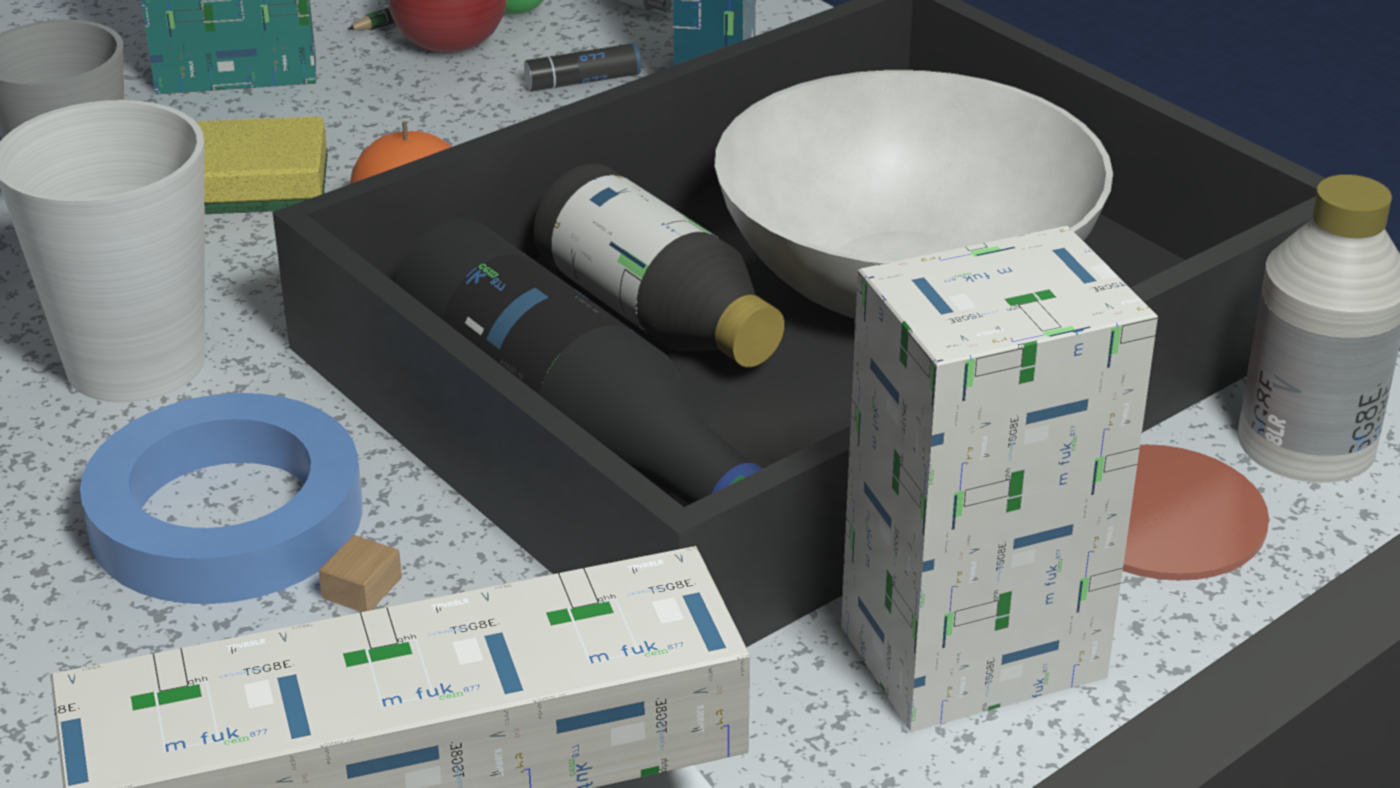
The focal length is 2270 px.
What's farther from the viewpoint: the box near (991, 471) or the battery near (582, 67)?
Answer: the battery
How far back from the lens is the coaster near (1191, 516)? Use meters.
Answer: approximately 0.969 meters
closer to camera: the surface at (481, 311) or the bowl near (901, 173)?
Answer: the surface at (481, 311)
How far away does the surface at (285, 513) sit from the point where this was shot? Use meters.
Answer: approximately 0.938 meters
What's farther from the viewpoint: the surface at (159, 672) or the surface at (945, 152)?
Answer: the surface at (945, 152)
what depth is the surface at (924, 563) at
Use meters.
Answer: approximately 0.818 meters
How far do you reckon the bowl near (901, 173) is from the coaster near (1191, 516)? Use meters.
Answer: approximately 0.280 meters
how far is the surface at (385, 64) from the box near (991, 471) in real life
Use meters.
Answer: approximately 0.629 meters
